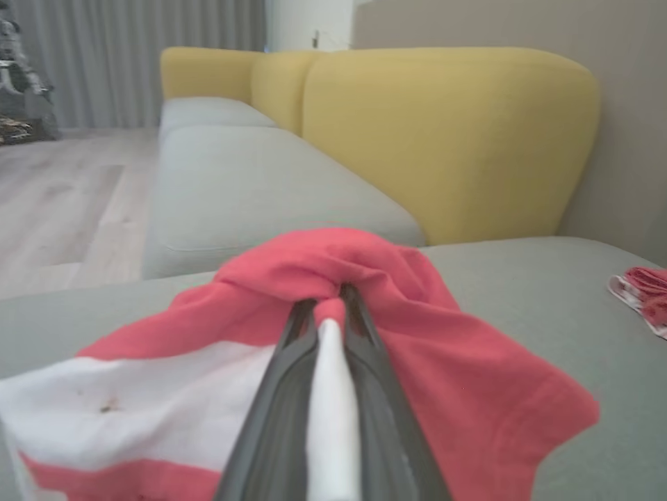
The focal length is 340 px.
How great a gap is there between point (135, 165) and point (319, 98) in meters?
1.41

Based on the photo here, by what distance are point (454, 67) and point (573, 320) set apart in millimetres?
571

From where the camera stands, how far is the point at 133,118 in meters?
3.19

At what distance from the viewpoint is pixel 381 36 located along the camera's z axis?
148.8 cm

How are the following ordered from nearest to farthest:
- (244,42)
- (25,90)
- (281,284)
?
(281,284)
(25,90)
(244,42)

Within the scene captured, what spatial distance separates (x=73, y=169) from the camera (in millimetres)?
1955

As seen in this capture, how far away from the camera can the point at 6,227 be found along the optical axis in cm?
125.9

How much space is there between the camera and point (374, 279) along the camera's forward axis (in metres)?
0.10

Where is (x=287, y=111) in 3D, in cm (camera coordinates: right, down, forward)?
(-22.4, -68.3, 169.5)

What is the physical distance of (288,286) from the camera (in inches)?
3.70

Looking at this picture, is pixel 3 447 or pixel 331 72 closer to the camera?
pixel 3 447

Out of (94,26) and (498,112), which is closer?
(498,112)

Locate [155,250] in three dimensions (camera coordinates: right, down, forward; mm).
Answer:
(-307, -1, 576)

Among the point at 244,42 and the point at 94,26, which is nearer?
the point at 94,26

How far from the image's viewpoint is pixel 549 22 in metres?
0.81

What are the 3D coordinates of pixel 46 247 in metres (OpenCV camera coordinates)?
(-1.017, -0.012, 1.154)

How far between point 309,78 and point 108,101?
2585 millimetres

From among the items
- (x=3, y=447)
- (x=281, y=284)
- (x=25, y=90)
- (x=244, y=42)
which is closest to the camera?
(x=281, y=284)

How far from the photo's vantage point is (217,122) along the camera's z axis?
1.60 m

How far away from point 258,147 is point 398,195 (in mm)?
519

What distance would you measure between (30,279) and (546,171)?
1411 mm

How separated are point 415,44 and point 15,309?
4.615 feet

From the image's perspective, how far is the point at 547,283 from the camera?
0.46 metres
